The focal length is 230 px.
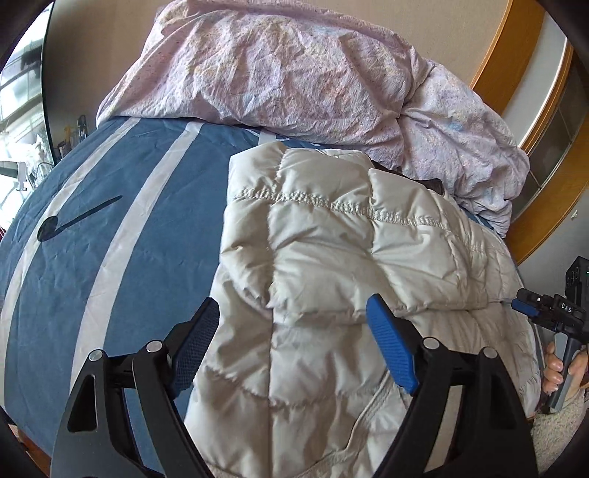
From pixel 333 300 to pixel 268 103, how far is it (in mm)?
318

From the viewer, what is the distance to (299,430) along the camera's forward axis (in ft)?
0.342

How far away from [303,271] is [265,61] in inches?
13.67

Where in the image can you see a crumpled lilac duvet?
(294, 73)

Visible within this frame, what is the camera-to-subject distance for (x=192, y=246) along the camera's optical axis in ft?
0.652

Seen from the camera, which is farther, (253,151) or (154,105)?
(154,105)

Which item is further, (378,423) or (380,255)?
(380,255)

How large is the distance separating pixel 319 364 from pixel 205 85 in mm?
395

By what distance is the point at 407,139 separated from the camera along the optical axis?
416mm

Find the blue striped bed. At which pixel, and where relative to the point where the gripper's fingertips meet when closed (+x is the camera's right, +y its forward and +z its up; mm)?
(109, 220), offset (-193, 49, 54)

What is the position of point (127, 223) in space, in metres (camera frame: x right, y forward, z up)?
(-0.170, 0.186, 0.016)

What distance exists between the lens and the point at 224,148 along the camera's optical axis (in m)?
0.315

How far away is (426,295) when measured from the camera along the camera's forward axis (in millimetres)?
165

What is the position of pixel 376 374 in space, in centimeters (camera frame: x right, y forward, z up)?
(6.2, 14.0, -10.2)

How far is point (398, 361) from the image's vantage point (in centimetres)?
7.2

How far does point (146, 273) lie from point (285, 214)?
5.21 inches

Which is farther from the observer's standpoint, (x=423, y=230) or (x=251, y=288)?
(x=423, y=230)

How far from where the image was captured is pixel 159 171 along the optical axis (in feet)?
0.800

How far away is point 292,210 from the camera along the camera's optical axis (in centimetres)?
18.4
